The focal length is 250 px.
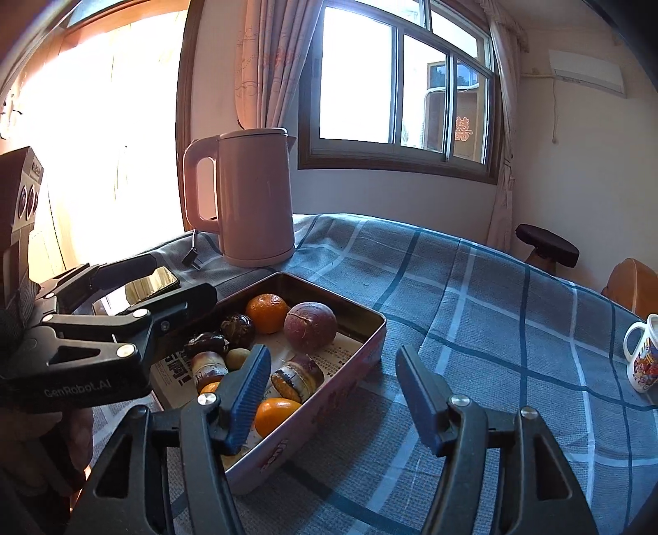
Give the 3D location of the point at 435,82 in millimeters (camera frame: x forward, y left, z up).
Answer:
(1237, -724, 1403)

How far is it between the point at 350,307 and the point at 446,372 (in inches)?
4.84

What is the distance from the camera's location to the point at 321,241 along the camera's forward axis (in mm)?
469

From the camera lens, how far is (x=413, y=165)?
1367mm

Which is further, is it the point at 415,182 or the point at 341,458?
the point at 415,182

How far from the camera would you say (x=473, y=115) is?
1528 mm

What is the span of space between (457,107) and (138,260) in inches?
85.36

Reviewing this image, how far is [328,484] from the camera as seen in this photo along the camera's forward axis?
137 millimetres

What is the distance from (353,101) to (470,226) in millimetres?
1424

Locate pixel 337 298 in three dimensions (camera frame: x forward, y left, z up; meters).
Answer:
(0.262, -0.006, -0.016)

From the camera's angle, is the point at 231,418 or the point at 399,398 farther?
the point at 399,398

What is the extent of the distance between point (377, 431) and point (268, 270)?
11.78 inches

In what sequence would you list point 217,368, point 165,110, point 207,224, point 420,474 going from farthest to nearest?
point 165,110, point 207,224, point 217,368, point 420,474

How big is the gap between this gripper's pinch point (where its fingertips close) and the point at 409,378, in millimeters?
44

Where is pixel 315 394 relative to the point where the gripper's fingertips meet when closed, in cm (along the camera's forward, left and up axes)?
(2.7, 1.2, -3.7)

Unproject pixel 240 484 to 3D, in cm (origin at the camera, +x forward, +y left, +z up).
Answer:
(11.2, 5.7, -12.4)

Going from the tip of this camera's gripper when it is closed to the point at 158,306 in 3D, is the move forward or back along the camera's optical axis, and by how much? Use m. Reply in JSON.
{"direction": "back", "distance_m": 0.030}

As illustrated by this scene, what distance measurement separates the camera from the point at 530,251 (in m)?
1.769

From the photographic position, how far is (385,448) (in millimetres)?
161

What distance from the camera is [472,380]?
21.7 centimetres

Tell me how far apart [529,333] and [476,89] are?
228.1cm

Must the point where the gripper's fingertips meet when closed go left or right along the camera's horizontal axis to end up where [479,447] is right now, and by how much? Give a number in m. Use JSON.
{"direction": "right", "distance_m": 0.042}

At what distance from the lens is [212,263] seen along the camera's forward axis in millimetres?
420

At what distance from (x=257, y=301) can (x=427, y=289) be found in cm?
23.9

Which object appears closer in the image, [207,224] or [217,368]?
[217,368]

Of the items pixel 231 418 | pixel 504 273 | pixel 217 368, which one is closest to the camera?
pixel 231 418

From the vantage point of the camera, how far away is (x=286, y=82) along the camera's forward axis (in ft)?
2.474
